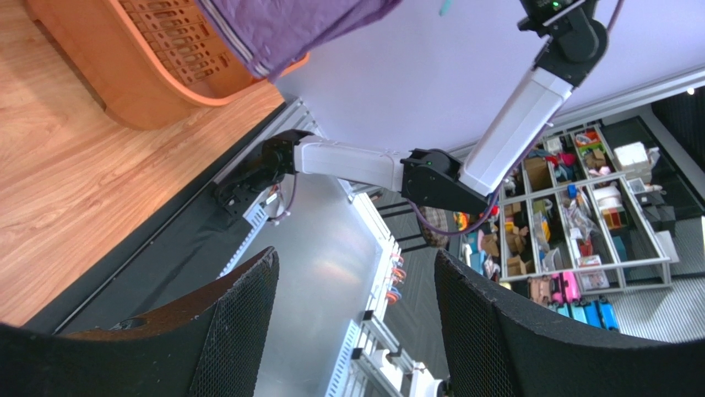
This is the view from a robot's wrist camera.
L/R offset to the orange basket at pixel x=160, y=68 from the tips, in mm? 230mm to the left, roughly.
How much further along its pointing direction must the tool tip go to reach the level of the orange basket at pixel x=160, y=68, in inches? 11.7in.
